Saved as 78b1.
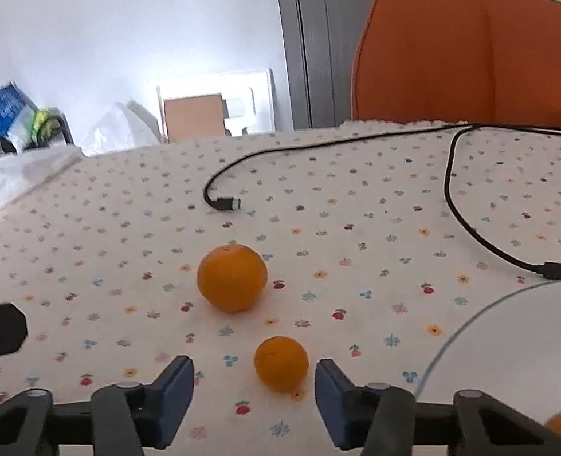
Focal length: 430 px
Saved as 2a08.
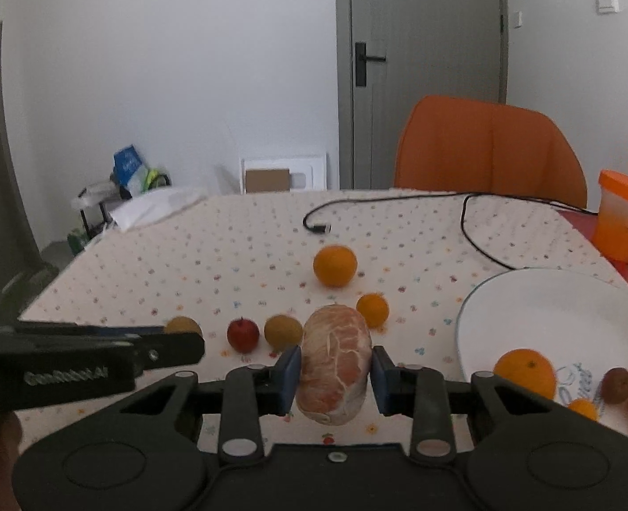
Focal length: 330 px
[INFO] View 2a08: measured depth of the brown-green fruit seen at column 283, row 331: 22.2 cm
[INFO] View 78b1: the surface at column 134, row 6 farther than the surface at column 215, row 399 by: 125.1 cm
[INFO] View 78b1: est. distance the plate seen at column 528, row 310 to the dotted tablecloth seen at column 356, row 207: 16.7 cm
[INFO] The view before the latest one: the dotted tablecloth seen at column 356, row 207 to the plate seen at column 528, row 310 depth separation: 14.9 cm
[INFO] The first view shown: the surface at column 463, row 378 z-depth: 14.8 cm
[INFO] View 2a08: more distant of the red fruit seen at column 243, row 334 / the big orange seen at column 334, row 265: the big orange
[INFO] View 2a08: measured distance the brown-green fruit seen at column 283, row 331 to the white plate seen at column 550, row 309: 21.2 cm
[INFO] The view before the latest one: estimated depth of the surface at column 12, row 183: 39.8 cm
